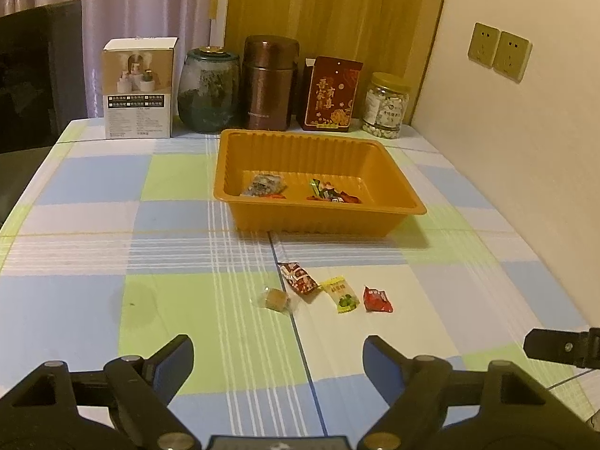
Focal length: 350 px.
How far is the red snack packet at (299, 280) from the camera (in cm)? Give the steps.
Real span ≈ 4.4 cm
Endpoints: (284, 263), (310, 292)
Span in pixels = sqrt((310 - 284)^2 + (292 - 263)^2) = 39 px
Distance from the camera = focal length * real span / span in pixels = 350 * 4.4 / 39 = 39.5 cm
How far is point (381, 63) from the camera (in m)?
0.734
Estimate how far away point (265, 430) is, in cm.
26.7
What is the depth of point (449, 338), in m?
0.358
